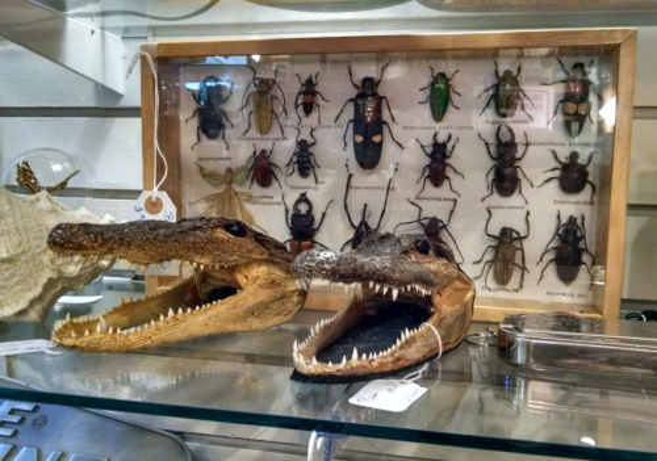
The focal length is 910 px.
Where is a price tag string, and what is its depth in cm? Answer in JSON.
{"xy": [155, 122], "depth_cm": 68.3}
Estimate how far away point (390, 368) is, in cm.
51.7
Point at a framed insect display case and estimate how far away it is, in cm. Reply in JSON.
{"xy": [414, 151], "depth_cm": 66.5}
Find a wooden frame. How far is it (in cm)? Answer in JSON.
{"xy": [457, 49], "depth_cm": 63.8}
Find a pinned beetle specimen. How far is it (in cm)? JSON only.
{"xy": [368, 121], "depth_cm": 66.4}
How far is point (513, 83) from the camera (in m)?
0.645
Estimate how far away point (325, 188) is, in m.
0.680
